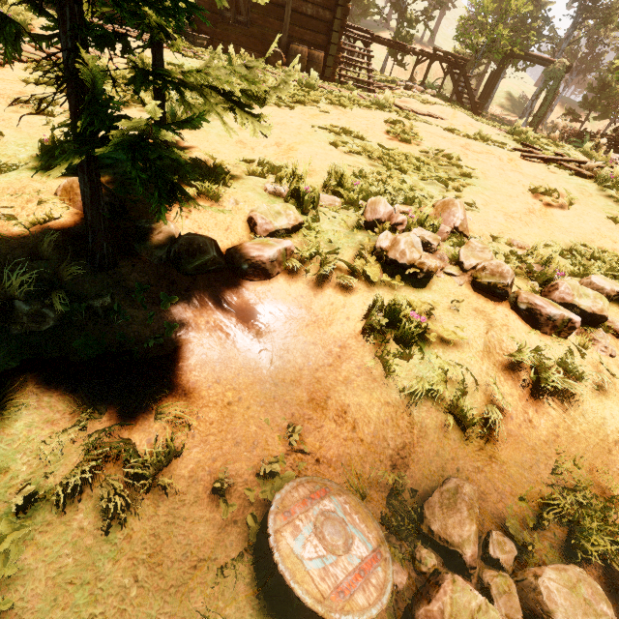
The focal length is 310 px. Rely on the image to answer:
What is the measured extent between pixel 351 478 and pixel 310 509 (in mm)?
480

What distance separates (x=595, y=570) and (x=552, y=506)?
17.3 inches

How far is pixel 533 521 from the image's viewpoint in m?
2.26

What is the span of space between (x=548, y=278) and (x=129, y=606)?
443 centimetres

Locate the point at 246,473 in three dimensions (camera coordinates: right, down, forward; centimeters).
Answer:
(-42, 110, 207)

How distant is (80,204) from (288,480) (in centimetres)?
278

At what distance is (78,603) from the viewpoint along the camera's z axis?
5.09 ft

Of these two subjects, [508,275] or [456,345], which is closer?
[456,345]

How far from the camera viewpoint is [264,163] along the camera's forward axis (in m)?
4.16

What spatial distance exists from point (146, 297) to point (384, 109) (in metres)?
8.75

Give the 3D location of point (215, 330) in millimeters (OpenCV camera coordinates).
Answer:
(-758, 167, 2488)

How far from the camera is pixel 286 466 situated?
84.7 inches

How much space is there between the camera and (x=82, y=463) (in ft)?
5.70

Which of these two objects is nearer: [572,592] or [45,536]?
[45,536]

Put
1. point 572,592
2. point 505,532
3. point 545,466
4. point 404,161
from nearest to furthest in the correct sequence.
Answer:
point 572,592, point 505,532, point 545,466, point 404,161

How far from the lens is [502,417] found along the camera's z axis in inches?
97.6

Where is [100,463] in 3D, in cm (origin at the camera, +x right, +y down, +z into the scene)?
(-123, 91, 182)

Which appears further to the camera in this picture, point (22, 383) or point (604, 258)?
point (604, 258)

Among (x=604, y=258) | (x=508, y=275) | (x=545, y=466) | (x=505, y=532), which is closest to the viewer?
(x=505, y=532)

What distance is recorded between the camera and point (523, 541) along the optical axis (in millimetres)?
2213

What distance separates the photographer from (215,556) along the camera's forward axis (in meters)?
1.82

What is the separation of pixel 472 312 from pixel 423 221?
1180mm

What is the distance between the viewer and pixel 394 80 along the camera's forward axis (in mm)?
17141
